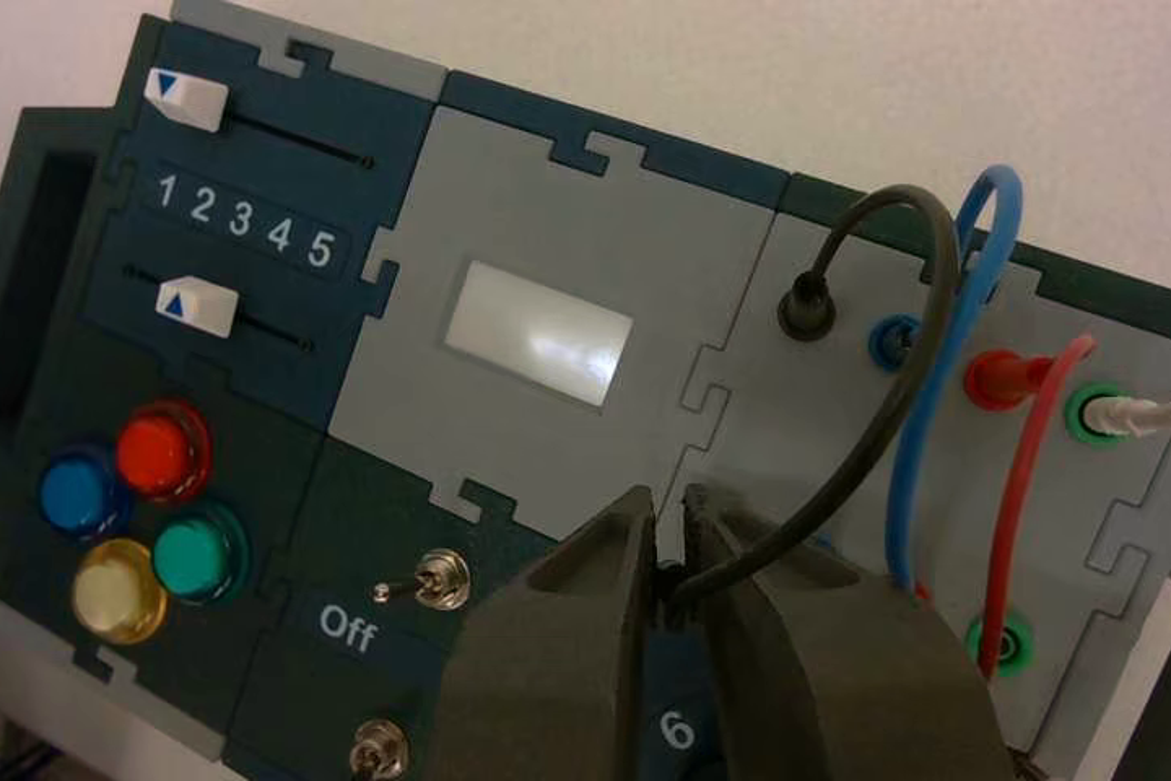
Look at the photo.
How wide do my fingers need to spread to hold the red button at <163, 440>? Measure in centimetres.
2.7cm.

